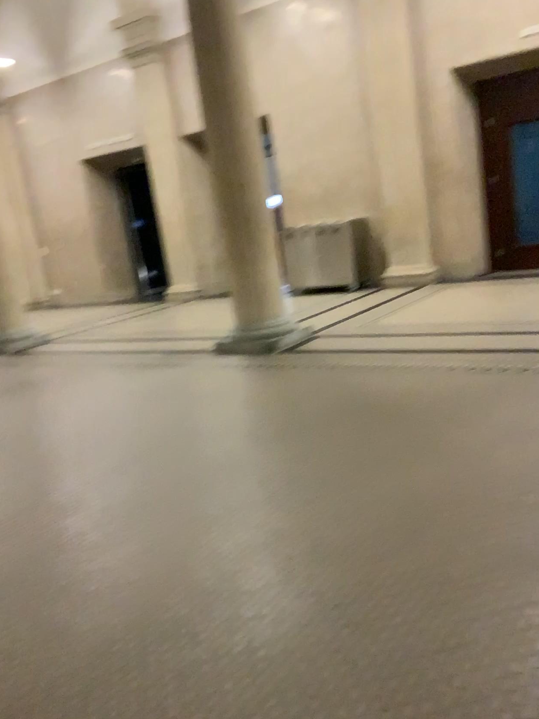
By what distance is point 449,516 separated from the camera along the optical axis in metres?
2.88

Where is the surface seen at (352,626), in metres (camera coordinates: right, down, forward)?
(0.27, 0.86, 2.24)

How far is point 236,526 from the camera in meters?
3.10

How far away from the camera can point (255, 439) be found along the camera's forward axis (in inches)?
169

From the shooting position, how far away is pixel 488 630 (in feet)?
6.97

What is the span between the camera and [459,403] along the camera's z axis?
4.34 m

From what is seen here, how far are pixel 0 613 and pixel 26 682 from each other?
1.71 feet

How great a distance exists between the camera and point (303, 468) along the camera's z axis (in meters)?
3.68

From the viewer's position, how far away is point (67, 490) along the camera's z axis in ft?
12.6

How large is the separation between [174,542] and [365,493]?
35.5 inches

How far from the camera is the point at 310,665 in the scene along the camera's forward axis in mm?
2091

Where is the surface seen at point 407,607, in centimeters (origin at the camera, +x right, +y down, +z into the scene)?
(46, 82, 230)

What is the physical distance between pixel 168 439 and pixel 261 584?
2.08 meters

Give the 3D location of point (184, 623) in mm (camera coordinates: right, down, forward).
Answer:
(-295, 914, 2410)

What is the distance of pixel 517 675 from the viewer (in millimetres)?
1913
